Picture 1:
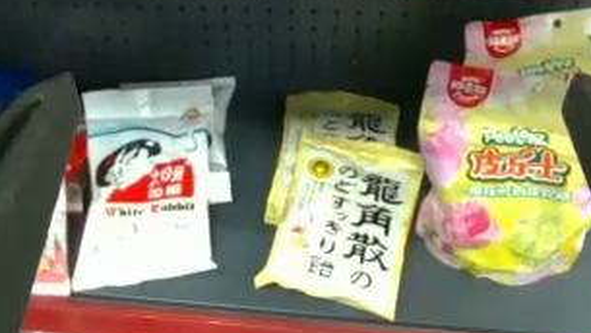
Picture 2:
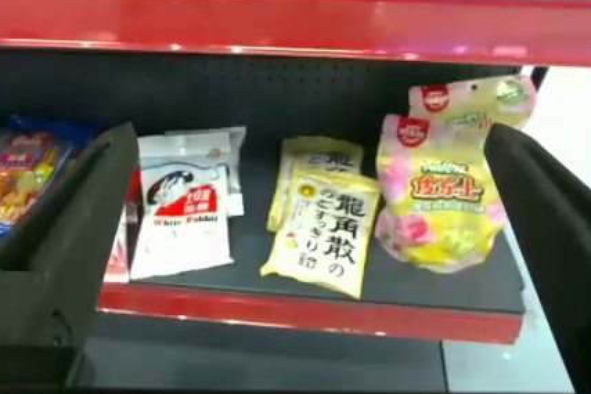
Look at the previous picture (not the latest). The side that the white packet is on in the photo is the left.
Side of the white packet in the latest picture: left.
